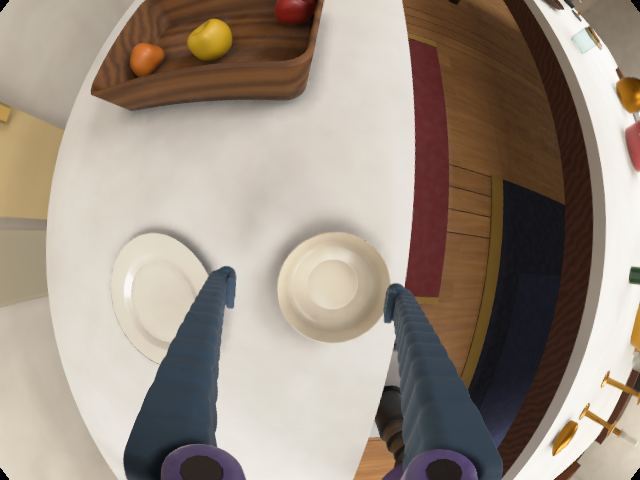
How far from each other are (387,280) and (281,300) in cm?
17.1

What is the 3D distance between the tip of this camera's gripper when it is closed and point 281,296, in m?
0.084

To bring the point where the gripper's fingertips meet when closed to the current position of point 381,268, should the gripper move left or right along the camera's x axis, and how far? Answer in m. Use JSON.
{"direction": "right", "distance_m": 0.111}

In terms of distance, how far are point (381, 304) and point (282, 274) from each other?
168 mm

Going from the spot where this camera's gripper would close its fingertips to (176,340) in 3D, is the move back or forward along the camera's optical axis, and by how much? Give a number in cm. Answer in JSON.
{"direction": "back", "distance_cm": 20.6}

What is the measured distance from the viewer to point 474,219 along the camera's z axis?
1.175 meters

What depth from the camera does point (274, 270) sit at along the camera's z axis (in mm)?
402

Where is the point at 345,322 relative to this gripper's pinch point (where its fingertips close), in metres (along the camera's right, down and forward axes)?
(0.056, 0.074, 0.097)

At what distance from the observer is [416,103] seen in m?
1.143

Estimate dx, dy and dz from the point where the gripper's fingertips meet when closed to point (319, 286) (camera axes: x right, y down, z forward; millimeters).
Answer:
(11, 11, 104)

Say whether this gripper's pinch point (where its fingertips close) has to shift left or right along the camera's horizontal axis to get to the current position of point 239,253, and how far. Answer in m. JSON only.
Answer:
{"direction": "left", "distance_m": 0.130}

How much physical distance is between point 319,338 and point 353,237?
0.171 metres

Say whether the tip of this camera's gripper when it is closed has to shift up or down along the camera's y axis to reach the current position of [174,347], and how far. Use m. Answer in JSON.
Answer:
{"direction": "up", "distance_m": 0.022}

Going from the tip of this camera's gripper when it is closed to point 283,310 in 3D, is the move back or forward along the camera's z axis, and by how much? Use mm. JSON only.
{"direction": "forward", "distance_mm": 60}

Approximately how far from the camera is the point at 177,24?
0.370 meters

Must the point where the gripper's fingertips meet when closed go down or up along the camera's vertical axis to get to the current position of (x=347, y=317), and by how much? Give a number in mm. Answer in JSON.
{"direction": "down", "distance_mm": 66}

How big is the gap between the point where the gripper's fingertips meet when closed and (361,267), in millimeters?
133

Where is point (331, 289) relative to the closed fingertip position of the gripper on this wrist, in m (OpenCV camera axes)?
(0.031, 0.016, 0.105)

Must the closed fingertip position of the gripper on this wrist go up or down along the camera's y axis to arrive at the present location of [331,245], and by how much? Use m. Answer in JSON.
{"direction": "up", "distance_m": 0.060}

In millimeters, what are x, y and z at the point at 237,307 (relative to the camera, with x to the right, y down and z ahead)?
(-150, 122, 400)
